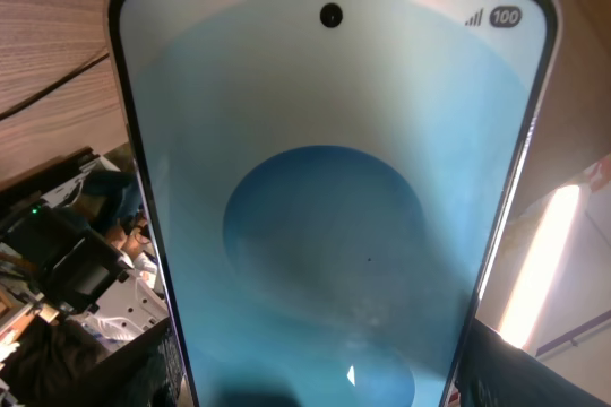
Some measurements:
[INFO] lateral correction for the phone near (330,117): Right: 0.3 cm
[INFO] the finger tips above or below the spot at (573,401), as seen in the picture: Above
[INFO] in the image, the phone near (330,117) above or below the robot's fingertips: Above
